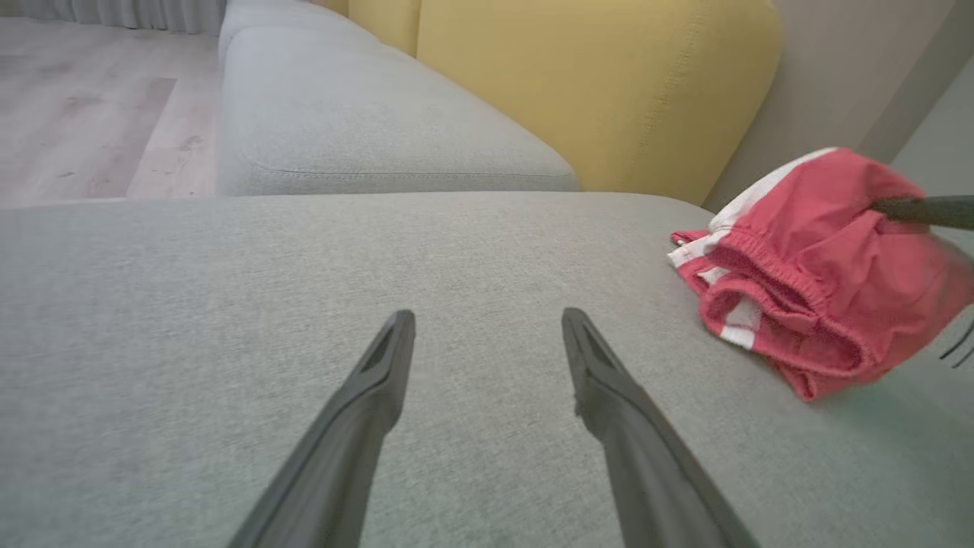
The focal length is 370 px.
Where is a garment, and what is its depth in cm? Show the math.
Position in the image: (814, 267)
Opposite edges: (765, 176), (887, 370)
Apparent span = √((887 - 765)² + (370 - 176)²) = 229 px
Physical span ≈ 15.1 cm
Depth = focal length · physical span / apparent span = 370 · 15.1 / 229 = 24.4 cm
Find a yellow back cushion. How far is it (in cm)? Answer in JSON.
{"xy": [593, 84], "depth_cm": 68.8}
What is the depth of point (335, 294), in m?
0.207
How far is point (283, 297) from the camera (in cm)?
19.9
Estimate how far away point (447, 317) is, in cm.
21.2
